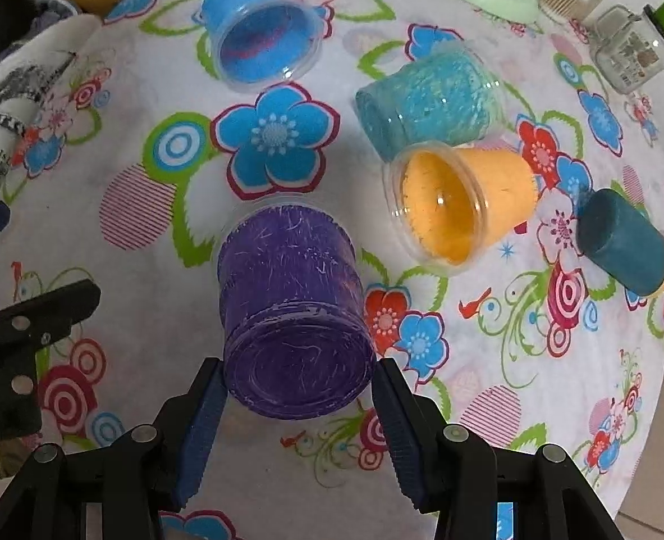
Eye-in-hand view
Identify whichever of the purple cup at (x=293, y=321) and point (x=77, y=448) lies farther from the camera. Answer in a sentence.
Point (x=77, y=448) is farther.
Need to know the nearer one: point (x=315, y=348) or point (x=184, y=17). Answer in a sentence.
Point (x=315, y=348) is closer to the camera.
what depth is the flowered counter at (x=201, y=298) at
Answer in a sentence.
That's 7.8 in.
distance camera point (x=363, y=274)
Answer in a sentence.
It's about 8.5 in away.
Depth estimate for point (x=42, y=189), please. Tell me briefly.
Roughly 7.4 in.
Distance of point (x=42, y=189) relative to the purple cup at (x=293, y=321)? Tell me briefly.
Around 9.3 in, point to point.
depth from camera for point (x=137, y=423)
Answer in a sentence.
It's roughly 7.1 in from the lens.
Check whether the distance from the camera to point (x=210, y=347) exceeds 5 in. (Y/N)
Y
